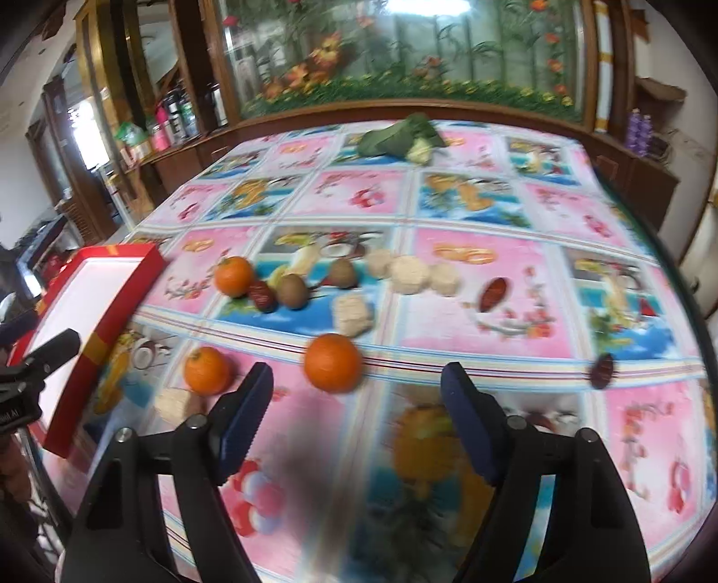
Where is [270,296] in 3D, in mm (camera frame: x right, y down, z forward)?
(-63, 0, 197)

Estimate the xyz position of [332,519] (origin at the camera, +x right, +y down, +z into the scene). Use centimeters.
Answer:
(-1.1, 10.9, 10.2)

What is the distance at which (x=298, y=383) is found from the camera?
0.16 metres

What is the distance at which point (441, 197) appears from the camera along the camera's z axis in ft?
0.95

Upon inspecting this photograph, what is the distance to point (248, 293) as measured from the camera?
0.22 meters

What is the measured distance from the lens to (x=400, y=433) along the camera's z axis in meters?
0.13

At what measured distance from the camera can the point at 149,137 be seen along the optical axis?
4.184 feet

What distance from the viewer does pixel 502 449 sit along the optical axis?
2.42 inches

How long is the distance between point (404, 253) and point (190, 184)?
47.0cm

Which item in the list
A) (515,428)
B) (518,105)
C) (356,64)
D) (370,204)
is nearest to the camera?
(515,428)

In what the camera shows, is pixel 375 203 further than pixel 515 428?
Yes

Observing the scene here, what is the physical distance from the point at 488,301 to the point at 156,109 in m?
2.31

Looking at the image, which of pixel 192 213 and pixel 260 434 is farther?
pixel 192 213

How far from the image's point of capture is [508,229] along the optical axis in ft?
0.78

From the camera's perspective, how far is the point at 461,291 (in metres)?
0.19

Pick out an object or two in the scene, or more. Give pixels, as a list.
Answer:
- white floor (91,292)
- loose date (601,370)

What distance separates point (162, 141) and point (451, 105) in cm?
170.3

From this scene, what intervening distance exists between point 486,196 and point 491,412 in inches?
11.22
